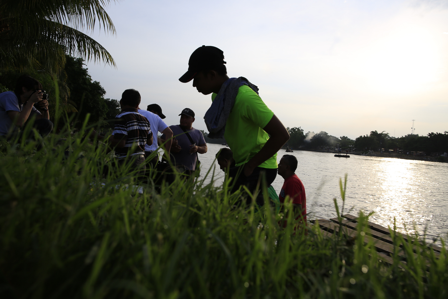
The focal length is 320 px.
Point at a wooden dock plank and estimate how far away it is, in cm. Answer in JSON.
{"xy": [376, 234], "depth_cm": 386.5}
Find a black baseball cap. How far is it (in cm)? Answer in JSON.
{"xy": [202, 61], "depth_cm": 212.8}
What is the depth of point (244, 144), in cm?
218.5
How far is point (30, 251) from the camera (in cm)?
92.4
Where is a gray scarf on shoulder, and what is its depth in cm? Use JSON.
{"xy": [224, 105], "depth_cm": 213.4}
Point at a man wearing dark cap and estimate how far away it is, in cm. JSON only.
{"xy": [237, 118], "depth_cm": 216.0}
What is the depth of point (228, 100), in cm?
212.2
